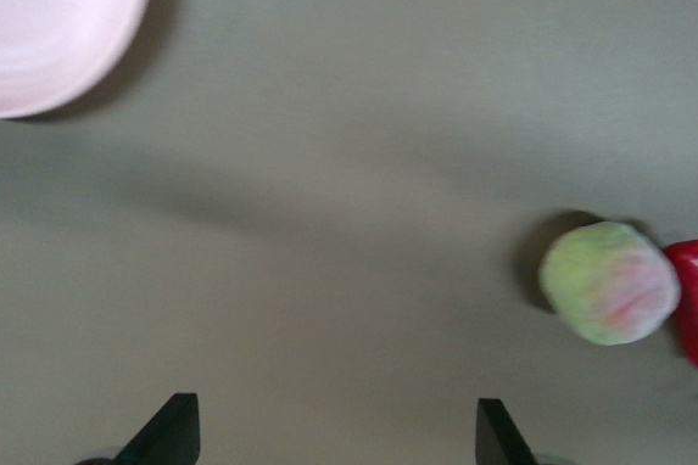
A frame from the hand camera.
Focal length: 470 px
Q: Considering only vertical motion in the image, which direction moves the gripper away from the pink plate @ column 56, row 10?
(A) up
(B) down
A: (B)
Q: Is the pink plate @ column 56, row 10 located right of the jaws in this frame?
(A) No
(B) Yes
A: (A)
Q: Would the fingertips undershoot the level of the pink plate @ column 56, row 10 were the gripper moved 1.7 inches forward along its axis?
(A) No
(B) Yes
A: (B)
